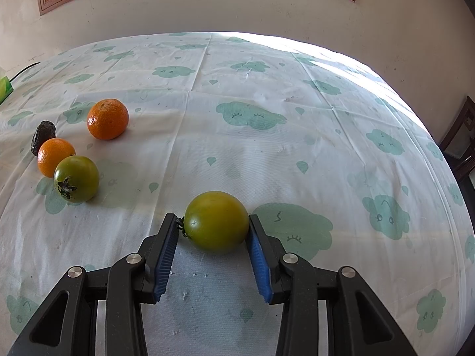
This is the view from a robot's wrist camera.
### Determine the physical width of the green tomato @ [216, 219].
3.3 centimeters

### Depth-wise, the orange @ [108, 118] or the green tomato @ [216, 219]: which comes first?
the green tomato

